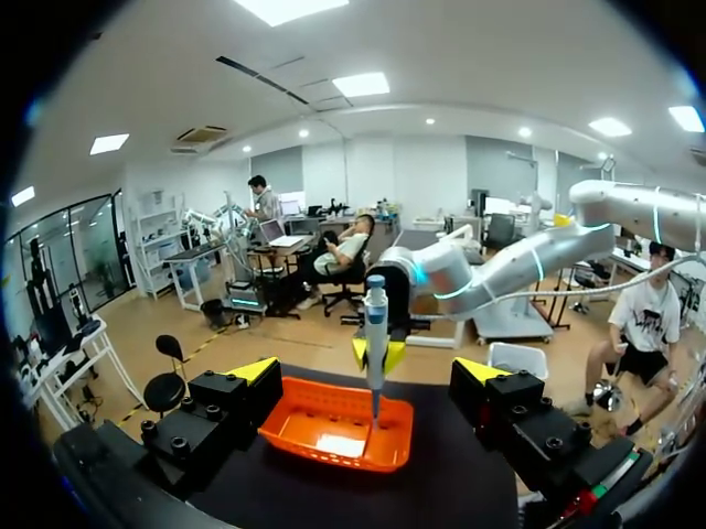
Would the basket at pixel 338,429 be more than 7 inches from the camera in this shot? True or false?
true
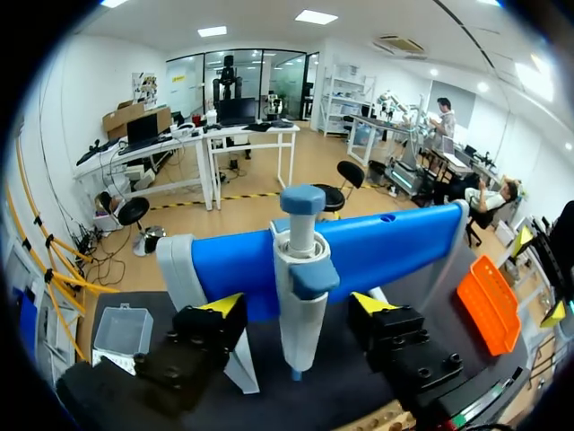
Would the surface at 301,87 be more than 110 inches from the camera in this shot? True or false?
true
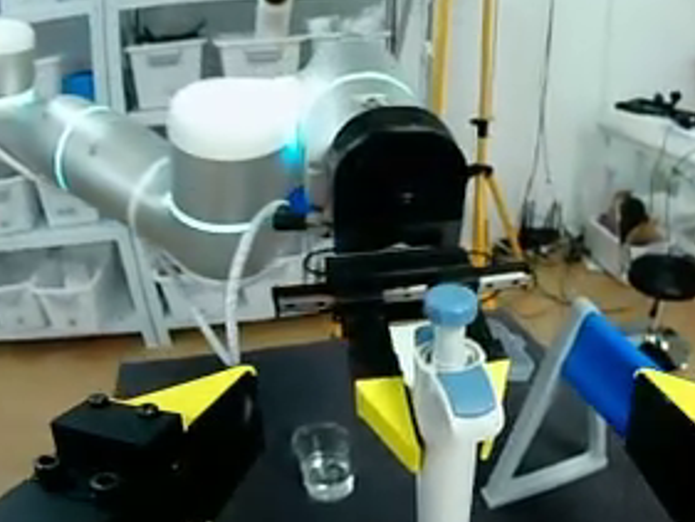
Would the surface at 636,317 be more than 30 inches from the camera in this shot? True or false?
true
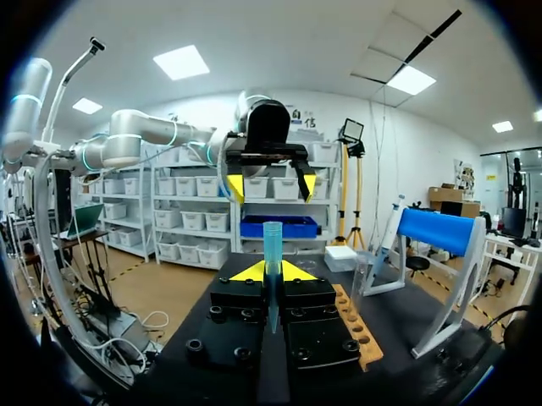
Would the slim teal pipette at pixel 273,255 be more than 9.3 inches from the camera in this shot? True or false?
false
